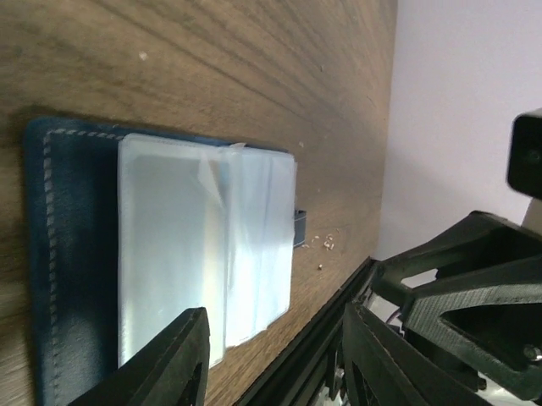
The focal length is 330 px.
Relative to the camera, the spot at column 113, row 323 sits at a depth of 10.4 cm.
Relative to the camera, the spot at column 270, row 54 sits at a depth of 19.3 cm.
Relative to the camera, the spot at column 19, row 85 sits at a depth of 7.9 cm.
